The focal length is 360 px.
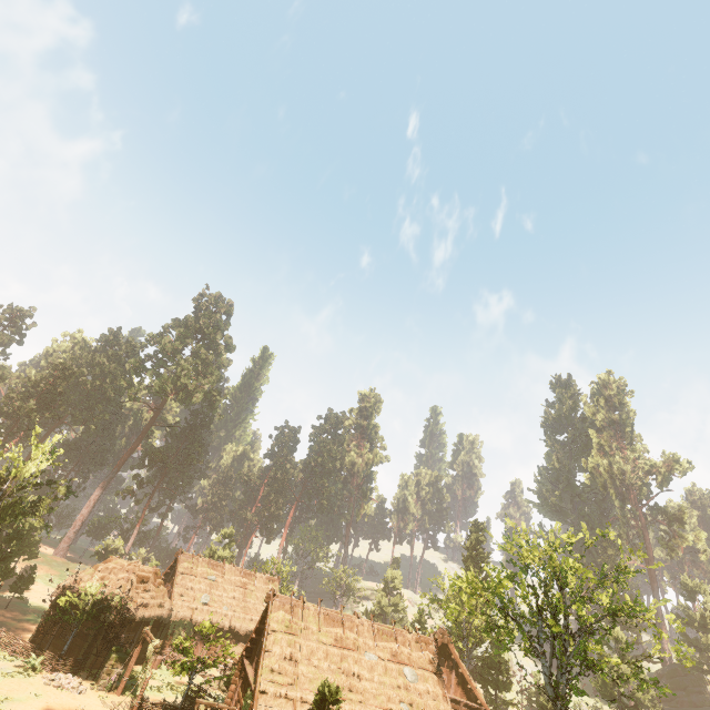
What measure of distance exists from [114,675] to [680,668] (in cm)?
7630

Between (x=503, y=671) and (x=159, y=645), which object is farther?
(x=503, y=671)

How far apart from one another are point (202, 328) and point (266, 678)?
65935 mm

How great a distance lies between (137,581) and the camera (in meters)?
29.8

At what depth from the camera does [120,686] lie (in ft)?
76.9

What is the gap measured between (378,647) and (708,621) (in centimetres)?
5924

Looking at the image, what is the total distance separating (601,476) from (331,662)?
2843 inches

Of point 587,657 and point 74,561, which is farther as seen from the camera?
point 74,561

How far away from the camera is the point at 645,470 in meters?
73.0

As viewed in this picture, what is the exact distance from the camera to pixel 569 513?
7994 centimetres

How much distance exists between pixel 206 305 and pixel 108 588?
193 feet

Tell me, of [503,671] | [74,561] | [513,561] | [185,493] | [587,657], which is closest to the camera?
[587,657]

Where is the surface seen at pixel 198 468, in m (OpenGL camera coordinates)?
(-32.97, -23.88, -74.56)

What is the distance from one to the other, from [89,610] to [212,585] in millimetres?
14297

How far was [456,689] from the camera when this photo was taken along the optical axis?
31.9m

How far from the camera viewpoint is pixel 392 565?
75.1 m

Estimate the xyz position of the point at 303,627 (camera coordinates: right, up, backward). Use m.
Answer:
(-3.25, -17.17, -22.38)

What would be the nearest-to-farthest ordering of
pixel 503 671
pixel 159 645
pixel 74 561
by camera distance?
pixel 159 645 → pixel 503 671 → pixel 74 561

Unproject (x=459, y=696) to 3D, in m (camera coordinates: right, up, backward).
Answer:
(9.35, -30.42, -31.66)

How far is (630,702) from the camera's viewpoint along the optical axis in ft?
184

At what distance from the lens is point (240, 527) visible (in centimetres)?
7912

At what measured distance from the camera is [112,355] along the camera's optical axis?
69.4m

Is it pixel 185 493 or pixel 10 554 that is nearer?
pixel 10 554
